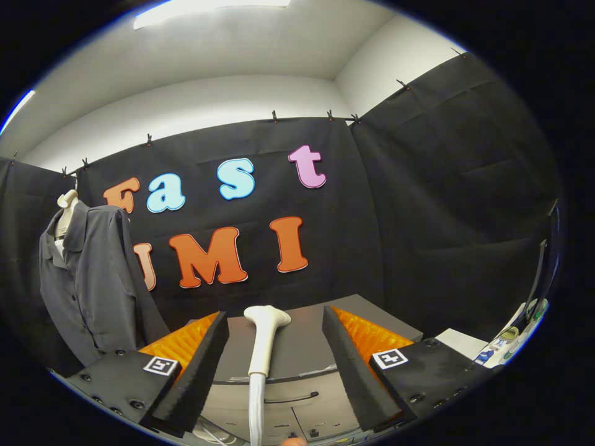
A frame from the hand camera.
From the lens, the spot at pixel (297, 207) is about 43.9 in away.
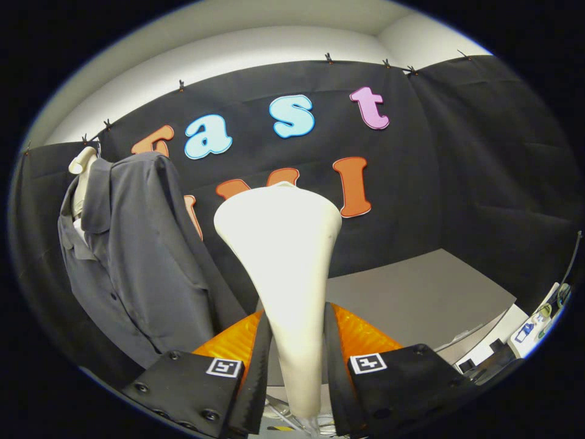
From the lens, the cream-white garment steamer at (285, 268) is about 4.7 in away.
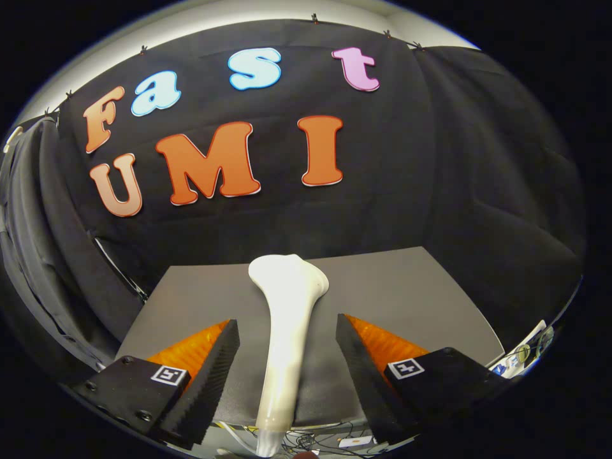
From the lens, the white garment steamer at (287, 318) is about 8.5 in away.
